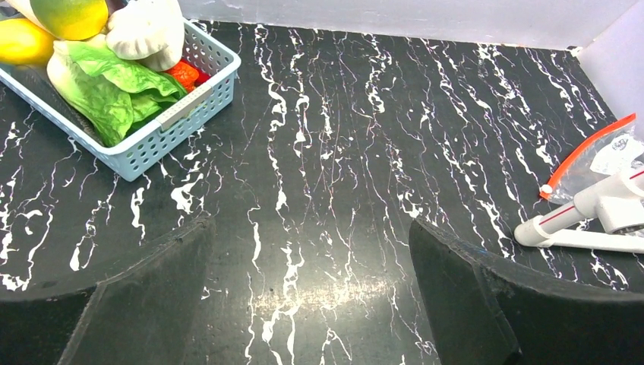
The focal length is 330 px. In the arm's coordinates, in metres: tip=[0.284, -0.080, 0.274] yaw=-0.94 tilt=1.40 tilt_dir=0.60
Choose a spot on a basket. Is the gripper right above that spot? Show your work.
Basket: at (131, 157)
Spot straight below the gripper: (266, 314)
Gap right in the picture ≈ -0.171 m
Gap up in the picture ≈ 0.152 m
Picture right, in the arm's axes = (cos(yaw), sin(yaw)) = (cos(-0.94), sin(-0.94)) = (0.590, -0.808)
Picture up, in the arm's axes = (-sin(yaw), cos(yaw)) = (0.808, 0.590)
Move = gap right * picture right + gap up * picture up = -0.171 * (0.590, -0.808) + 0.152 * (0.808, 0.590) = (0.022, 0.228) m
New position = tip + move = (0.284, -0.080) + (0.022, 0.228) = (0.306, 0.148) m
Distance to move = sqrt(0.022^2 + 0.228^2) = 0.229 m
Lined up (within 0.02 m)? 0.229 >= 0.02, so no
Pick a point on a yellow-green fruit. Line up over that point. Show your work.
Yellow-green fruit: at (72, 18)
Spot straight below the gripper: (266, 314)
Gap right in the picture ≈ -0.254 m
Gap up in the picture ≈ 0.290 m
Picture right, in the arm's axes = (cos(yaw), sin(yaw)) = (cos(-0.94), sin(-0.94)) = (0.590, -0.808)
Picture up, in the arm's axes = (-sin(yaw), cos(yaw)) = (0.808, 0.590)
Move = gap right * picture right + gap up * picture up = -0.254 * (0.590, -0.808) + 0.290 * (0.808, 0.590) = (0.084, 0.376) m
New position = tip + move = (0.284, -0.080) + (0.084, 0.376) = (0.368, 0.296) m
Distance to move = sqrt(0.084^2 + 0.376^2) = 0.385 m
Lined up already (within 0.02 m)? 0.385 >= 0.02, so no
